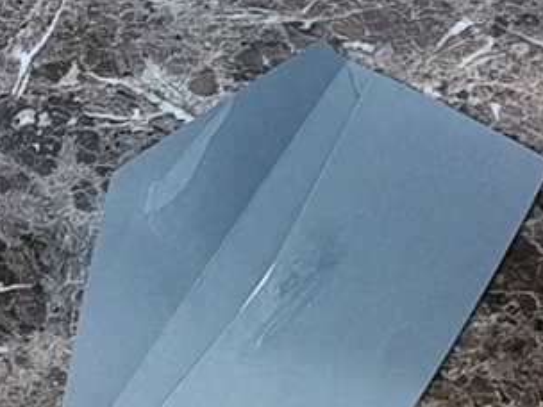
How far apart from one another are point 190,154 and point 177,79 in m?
0.061

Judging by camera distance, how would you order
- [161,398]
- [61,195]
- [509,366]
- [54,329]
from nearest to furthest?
[509,366] → [161,398] → [54,329] → [61,195]

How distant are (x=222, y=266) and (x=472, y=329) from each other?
11.3 cm

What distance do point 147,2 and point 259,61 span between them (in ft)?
0.279

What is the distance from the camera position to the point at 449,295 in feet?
0.806

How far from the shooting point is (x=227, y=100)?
0.275 meters

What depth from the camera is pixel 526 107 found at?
0.265m

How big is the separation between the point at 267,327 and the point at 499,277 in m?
0.101

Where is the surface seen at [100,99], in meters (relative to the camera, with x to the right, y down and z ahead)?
(-0.094, -0.056, 0.323)

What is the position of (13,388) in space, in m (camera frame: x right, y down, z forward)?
(-0.131, 0.094, 0.283)

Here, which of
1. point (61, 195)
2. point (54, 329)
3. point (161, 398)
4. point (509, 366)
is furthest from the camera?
point (61, 195)

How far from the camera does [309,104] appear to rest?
28.8cm

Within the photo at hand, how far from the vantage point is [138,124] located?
31.2 centimetres

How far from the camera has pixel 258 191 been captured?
282 mm

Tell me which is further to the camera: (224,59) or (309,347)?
(224,59)

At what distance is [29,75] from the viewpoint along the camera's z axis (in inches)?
13.47

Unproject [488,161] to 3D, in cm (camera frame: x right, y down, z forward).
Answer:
(9.6, -1.8, 25.8)

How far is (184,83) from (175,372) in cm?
14.6

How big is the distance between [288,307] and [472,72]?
14.0 cm

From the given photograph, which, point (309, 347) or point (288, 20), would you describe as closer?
point (309, 347)

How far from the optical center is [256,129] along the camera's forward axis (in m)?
0.281

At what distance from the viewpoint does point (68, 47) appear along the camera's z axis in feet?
1.120
